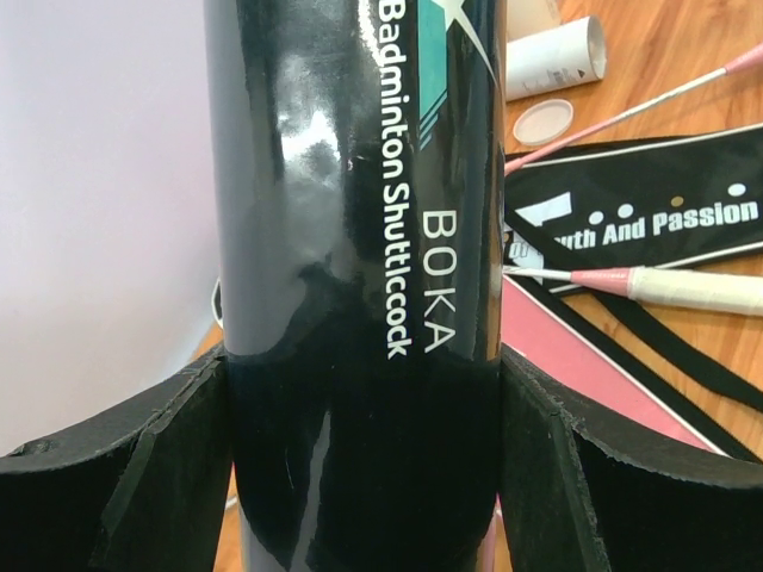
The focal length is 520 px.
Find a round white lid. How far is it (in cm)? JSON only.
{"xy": [545, 119], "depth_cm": 57.1}
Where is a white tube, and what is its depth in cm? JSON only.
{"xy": [556, 60], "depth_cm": 55.2}
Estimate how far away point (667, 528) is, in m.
0.061
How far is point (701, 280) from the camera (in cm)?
34.8
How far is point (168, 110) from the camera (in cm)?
66.1
